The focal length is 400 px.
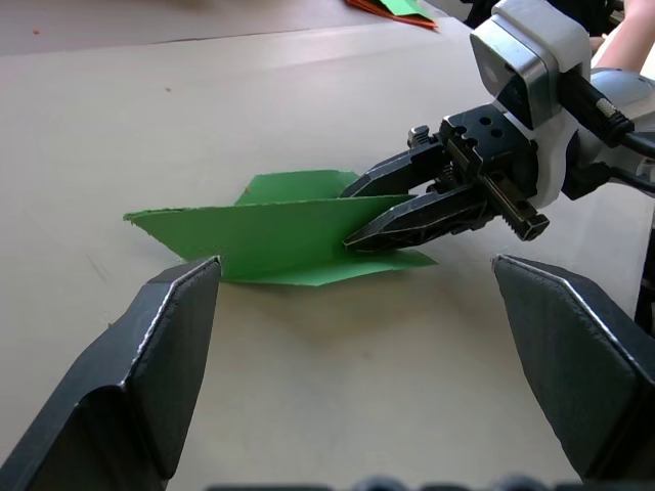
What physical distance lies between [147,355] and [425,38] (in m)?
0.563

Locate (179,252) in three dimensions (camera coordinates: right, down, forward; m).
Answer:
(-0.062, 0.003, 0.168)

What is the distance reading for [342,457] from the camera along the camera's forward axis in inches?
5.79

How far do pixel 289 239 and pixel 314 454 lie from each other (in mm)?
92

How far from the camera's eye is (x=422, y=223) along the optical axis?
0.201 metres

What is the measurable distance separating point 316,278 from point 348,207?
0.038 m

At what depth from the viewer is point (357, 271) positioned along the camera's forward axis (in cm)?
20.1

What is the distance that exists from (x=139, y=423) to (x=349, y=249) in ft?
0.513

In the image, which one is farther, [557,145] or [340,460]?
[557,145]

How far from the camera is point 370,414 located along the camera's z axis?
162 millimetres

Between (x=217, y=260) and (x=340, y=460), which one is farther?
(x=340, y=460)

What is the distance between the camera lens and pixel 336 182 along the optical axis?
0.246 meters

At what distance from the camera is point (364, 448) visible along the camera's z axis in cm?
15.2

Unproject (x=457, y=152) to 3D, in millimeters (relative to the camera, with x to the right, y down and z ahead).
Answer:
(68, -47, 208)

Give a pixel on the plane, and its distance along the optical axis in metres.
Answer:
(277, 240), 0.188 metres

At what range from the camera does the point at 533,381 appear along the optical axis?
0.282 feet

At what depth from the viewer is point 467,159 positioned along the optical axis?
202 mm

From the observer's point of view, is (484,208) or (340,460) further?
(484,208)
